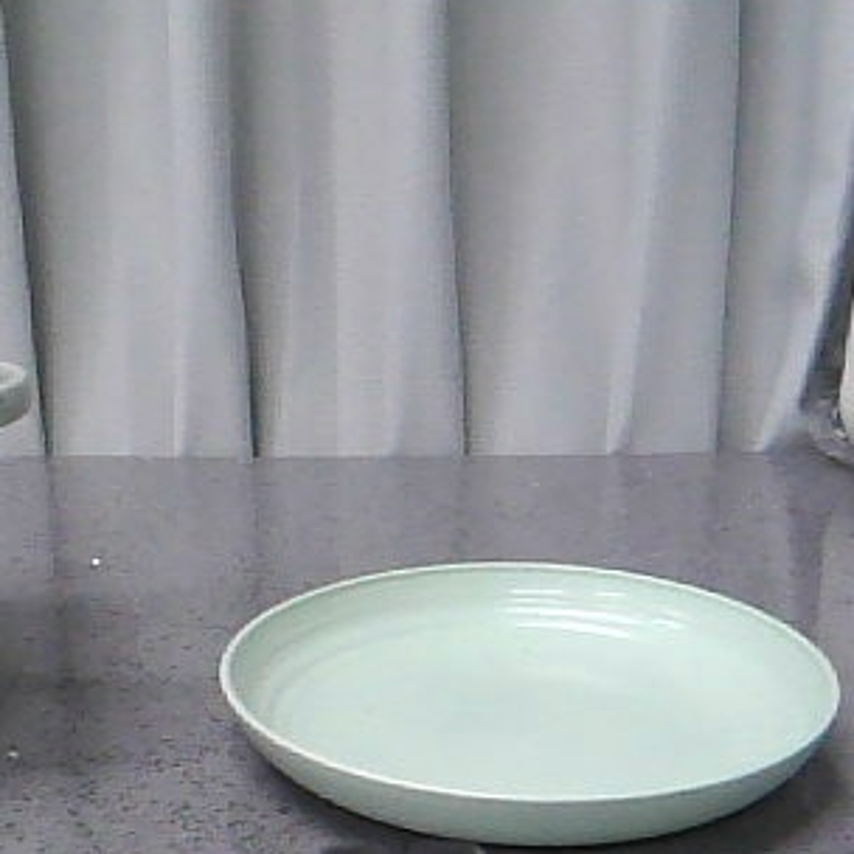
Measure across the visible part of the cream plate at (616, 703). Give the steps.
Physical size ≈ 18.8 cm
Endpoints: (231, 703), (835, 703)
Apparent size = 835 - 231 = 604 px
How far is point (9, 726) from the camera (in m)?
0.481
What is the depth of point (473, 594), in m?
0.544
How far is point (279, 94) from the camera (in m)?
0.789
